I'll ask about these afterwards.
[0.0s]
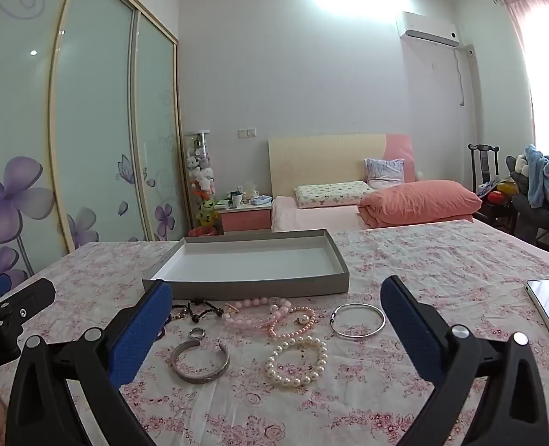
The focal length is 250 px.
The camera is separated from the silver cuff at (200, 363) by 0.8 feet.
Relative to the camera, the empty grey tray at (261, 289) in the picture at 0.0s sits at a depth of 1.2 feet.
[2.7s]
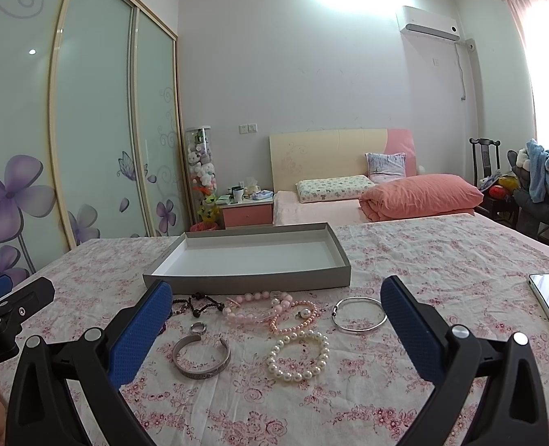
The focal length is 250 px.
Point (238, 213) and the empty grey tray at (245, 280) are 6.1 feet apart.
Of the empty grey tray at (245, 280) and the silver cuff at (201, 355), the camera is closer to the silver cuff.
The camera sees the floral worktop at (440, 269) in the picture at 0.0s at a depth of 1.2 feet.
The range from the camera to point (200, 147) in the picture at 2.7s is 7.1 feet.
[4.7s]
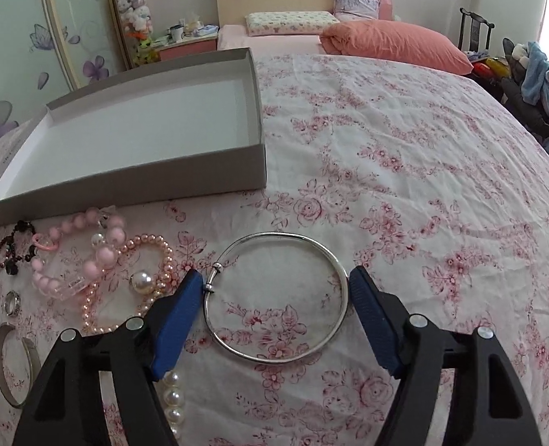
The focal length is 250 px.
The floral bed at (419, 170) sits 0.5 feet from the camera.
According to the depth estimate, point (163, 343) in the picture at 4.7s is 0.2 feet from the camera.
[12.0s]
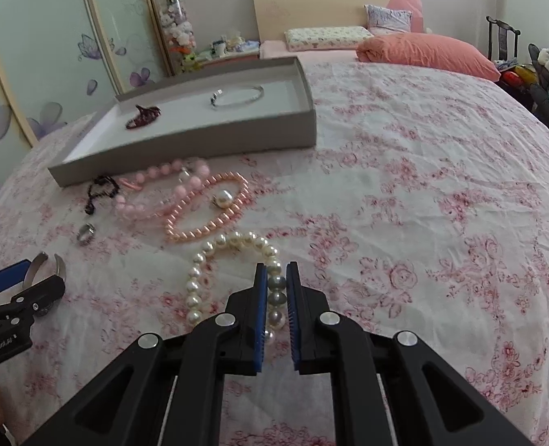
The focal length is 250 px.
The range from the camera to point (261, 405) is 0.3 feet.
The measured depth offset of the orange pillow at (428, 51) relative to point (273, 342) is 2.2 feet.
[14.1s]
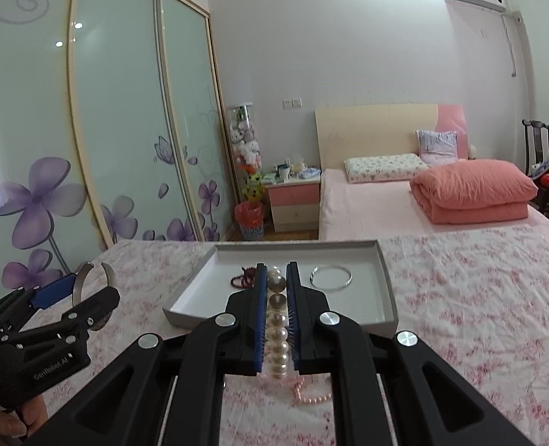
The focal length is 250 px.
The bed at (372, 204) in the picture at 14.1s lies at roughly 4.6 feet from the camera.
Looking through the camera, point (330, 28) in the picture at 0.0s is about 6.5 feet away.
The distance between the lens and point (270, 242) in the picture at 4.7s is 0.5 feet.
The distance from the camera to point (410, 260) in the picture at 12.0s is 0.4 feet.
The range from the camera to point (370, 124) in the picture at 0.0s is 7.4 feet.
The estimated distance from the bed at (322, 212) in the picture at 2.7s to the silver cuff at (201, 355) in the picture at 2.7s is 5.1 feet.
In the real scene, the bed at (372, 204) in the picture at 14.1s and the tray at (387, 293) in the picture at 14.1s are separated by 3.9 feet, point to point.
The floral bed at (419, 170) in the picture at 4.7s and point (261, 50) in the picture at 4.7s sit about 4.3 feet from each other.
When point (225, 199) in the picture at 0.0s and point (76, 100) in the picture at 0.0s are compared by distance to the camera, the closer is point (76, 100) in the picture at 0.0s.
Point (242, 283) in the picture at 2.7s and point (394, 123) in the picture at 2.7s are 8.3 feet apart.
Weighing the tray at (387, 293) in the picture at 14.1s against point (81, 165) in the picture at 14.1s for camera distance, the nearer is the tray at (387, 293) in the picture at 14.1s.
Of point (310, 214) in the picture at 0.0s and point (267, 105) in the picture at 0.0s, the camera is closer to point (310, 214) in the picture at 0.0s.
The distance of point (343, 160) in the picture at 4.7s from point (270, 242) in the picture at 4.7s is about 0.3 feet.
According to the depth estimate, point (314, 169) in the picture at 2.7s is 7.6 feet from the camera.
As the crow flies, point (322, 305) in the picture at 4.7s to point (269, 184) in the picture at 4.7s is 0.3 feet.
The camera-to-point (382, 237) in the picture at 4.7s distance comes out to 0.4 feet.
